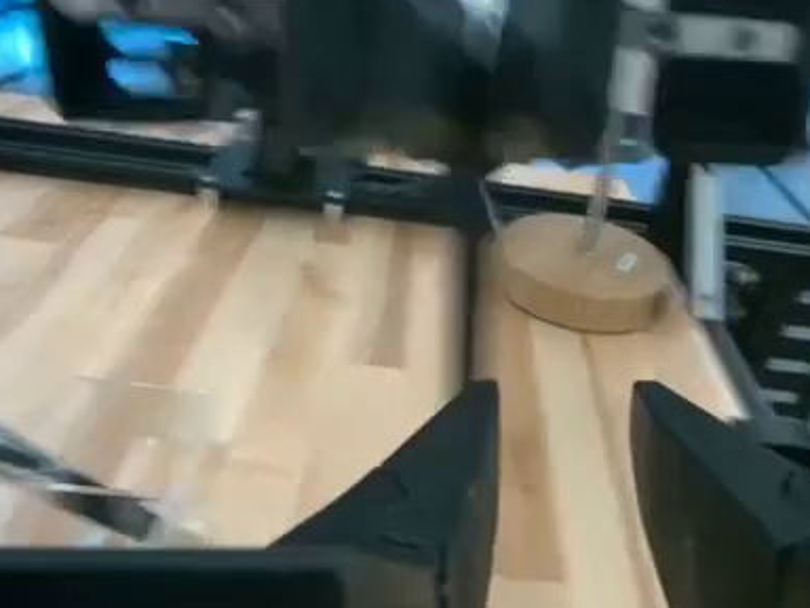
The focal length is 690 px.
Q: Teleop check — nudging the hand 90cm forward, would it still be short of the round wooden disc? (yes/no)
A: No.
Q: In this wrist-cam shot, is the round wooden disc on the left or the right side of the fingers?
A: right
